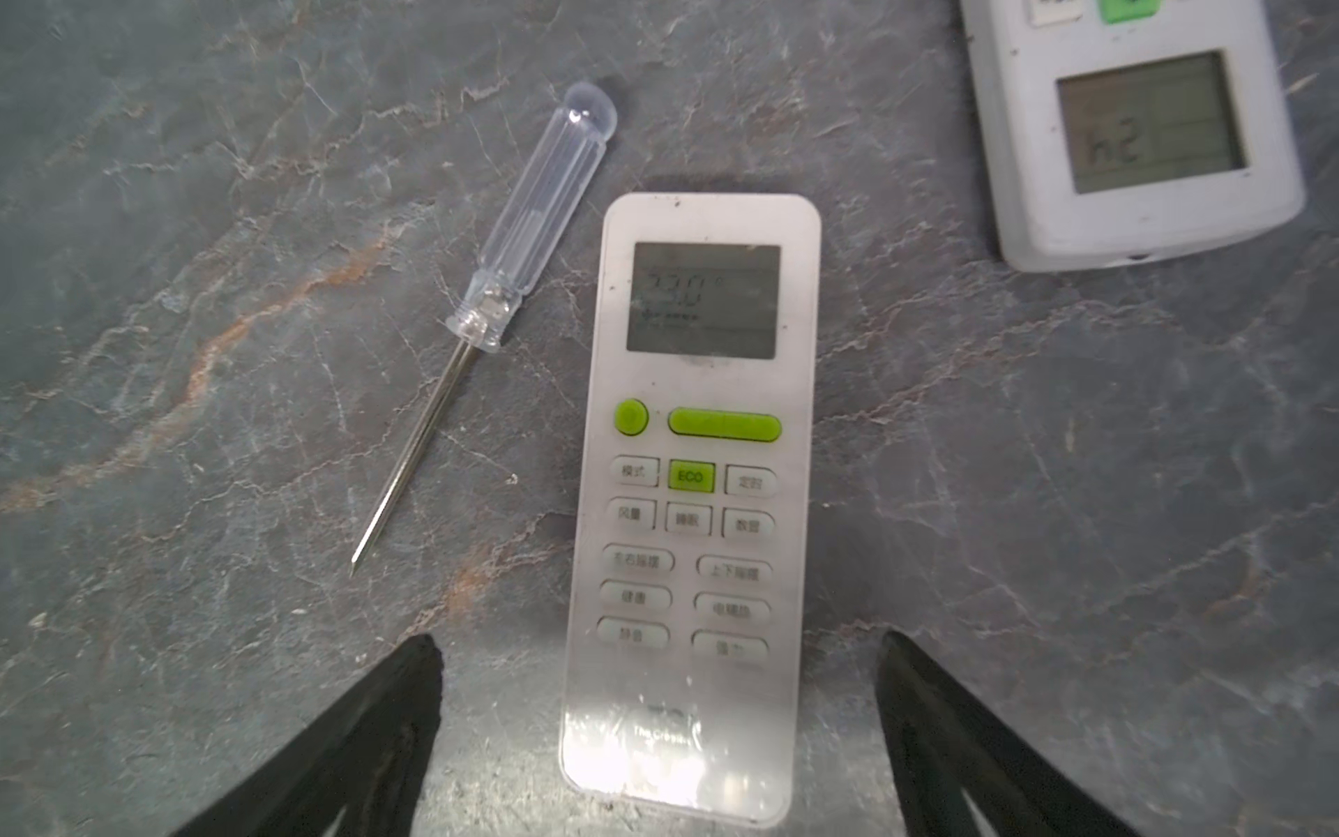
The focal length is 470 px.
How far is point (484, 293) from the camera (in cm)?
13.0
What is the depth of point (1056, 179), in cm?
10.8
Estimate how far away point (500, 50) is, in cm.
14.9
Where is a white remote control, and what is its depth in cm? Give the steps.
Location: (681, 695)
Edge pixels: (579, 499), (806, 512)
Size in the image = √((806 − 579)² + (512 − 499)²) = 227 px
Physical size ≈ 5.6 cm
Depth = focal length × physical size / size in the image = 470 × 5.6 / 227 = 11.6 cm
